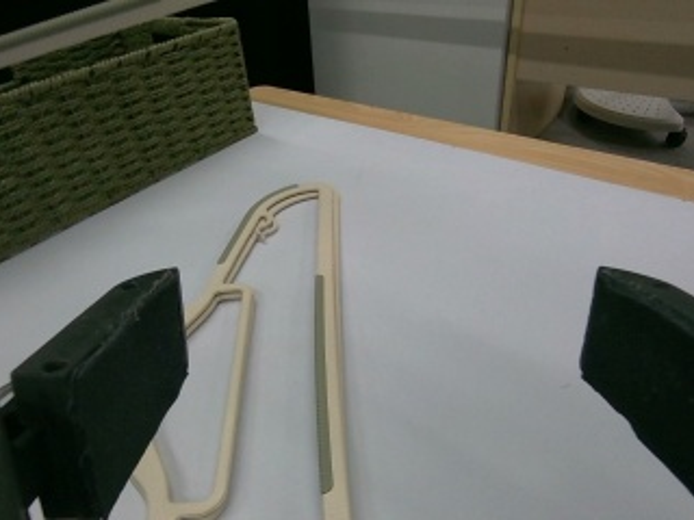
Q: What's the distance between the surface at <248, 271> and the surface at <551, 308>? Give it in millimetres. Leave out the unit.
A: 207
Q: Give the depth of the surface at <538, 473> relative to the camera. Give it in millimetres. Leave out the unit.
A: 211
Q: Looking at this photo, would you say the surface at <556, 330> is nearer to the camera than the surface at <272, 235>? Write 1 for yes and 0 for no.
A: 1
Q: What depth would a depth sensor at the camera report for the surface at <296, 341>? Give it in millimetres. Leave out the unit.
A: 288
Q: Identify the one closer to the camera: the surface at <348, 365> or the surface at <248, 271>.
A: surface at <348, 365>
